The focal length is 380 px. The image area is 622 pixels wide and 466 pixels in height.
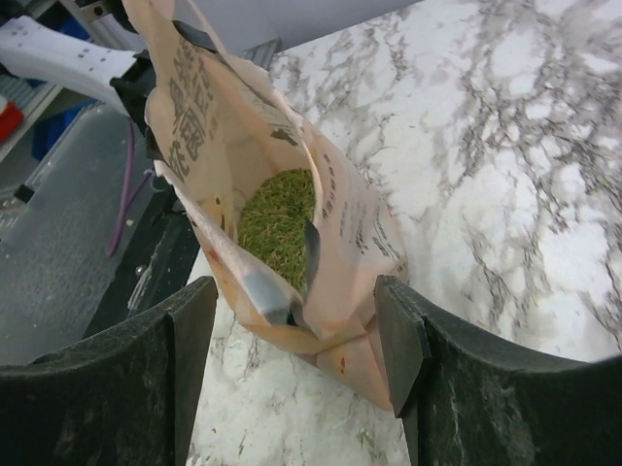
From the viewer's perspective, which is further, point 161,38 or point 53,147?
point 53,147

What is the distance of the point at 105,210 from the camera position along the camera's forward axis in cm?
58.9

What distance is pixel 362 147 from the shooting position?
1.385 ft

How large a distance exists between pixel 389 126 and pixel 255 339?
0.872ft

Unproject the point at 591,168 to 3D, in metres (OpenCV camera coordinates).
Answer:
(0.217, -0.052, 0.295)

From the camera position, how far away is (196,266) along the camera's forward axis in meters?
0.423

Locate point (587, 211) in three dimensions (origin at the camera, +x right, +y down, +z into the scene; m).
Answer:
(0.201, -0.017, 0.277)

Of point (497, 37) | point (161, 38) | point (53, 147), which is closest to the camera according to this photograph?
point (161, 38)

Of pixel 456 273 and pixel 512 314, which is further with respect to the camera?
pixel 456 273

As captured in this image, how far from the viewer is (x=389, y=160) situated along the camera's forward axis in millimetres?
393

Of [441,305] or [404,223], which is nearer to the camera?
[441,305]

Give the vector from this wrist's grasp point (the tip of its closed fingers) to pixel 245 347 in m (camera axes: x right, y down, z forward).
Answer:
(-0.052, 0.080, 0.187)

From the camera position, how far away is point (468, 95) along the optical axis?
0.399 meters

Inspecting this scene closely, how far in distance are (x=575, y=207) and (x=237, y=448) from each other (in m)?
0.311

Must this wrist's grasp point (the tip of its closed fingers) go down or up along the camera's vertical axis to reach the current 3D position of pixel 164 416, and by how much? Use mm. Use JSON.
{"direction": "down", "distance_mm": 27}

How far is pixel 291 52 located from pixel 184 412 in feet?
2.079

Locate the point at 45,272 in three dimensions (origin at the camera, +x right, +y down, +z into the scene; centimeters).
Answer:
(-39.6, 5.6, 56.1)

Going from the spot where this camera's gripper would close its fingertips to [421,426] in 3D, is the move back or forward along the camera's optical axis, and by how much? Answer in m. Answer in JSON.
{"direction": "back", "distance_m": 0.057}

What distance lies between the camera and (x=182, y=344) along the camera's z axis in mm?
107

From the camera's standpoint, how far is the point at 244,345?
338 millimetres

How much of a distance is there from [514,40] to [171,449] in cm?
49.4

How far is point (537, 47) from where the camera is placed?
0.397 m

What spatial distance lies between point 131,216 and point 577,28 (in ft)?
1.909

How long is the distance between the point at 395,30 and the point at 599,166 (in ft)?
1.165

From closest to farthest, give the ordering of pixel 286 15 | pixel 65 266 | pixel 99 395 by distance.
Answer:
pixel 99 395, pixel 65 266, pixel 286 15

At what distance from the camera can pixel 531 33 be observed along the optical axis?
0.413 metres

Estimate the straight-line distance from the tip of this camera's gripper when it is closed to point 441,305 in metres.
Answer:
0.172
